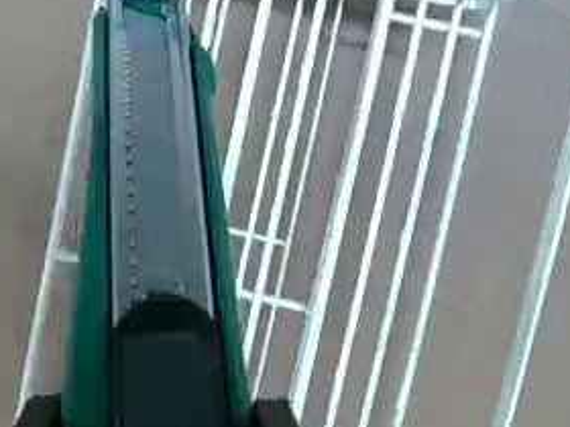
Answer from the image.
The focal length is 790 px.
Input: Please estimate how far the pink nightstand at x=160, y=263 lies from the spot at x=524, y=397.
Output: I can't tell, because I don't see any pink nightstand.
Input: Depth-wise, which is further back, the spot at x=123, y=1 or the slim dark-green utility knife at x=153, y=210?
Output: the spot at x=123, y=1
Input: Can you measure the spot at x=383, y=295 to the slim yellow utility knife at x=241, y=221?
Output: I don't see the slim yellow utility knife anywhere in the frame.
